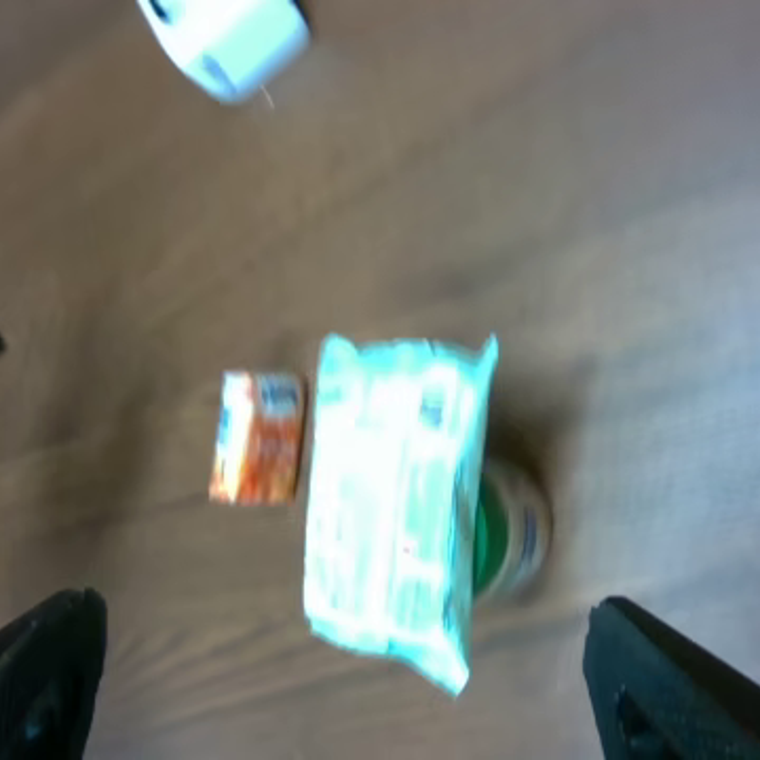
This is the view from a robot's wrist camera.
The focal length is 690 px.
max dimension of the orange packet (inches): 3
